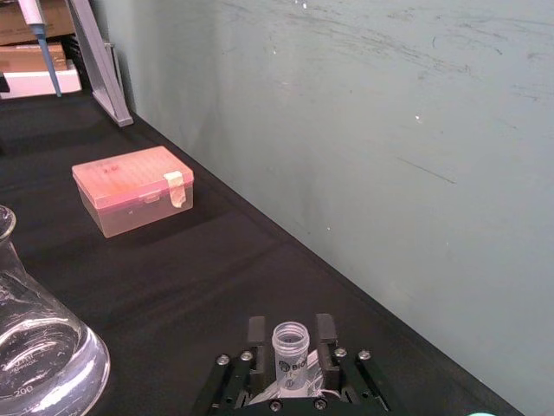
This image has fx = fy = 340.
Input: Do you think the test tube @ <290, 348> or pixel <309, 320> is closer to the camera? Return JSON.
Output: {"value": "test tube @ <290, 348>"}
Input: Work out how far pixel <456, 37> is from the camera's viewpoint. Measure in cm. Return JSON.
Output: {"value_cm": 51.4}
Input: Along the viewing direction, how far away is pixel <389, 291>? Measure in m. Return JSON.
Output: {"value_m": 0.803}
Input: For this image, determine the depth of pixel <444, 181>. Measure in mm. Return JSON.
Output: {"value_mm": 608}
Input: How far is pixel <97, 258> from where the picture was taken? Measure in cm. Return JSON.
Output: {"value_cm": 35.3}
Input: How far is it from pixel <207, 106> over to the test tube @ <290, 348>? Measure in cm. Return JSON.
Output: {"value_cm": 104.6}
